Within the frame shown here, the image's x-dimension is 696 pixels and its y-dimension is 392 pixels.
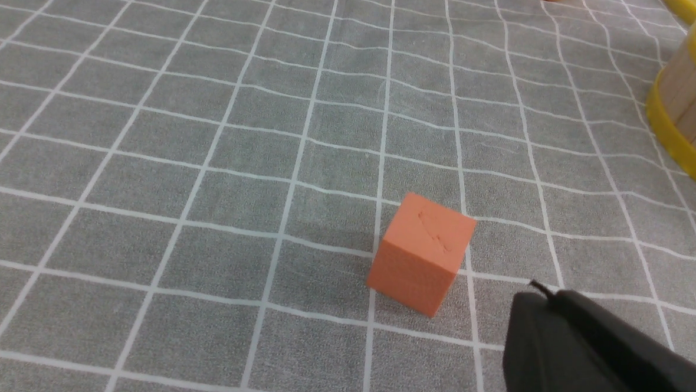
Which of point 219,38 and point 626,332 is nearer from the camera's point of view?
point 626,332

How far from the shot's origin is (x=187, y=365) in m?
0.218

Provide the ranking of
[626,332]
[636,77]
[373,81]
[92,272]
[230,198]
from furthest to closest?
[636,77] → [373,81] → [230,198] → [92,272] → [626,332]

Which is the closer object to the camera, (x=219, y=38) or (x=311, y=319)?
(x=311, y=319)

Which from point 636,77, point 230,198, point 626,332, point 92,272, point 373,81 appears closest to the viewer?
point 626,332

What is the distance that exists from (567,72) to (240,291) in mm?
358

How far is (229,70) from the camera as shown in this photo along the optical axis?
37.4 cm

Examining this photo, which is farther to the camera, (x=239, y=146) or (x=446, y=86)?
(x=446, y=86)

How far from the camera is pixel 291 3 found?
18.33 inches

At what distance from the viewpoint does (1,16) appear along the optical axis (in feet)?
1.207

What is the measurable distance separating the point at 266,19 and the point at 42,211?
0.248 m

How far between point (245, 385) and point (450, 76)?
298mm

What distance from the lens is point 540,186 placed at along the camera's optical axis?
13.72 inches

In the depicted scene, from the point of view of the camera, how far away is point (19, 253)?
23.8 cm

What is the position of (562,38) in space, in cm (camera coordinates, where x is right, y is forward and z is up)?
(20.4, 51.4, 15.1)

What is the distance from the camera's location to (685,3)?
580 mm

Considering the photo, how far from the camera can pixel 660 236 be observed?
0.335 meters

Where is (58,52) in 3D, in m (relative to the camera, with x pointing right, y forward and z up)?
(-0.191, 0.351, 0.095)

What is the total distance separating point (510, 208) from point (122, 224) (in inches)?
8.67

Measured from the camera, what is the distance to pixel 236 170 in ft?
1.001

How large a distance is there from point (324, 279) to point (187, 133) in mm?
129

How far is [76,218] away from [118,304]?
5.6cm

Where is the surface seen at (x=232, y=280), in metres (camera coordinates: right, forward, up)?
(-0.055, 0.252, -0.040)
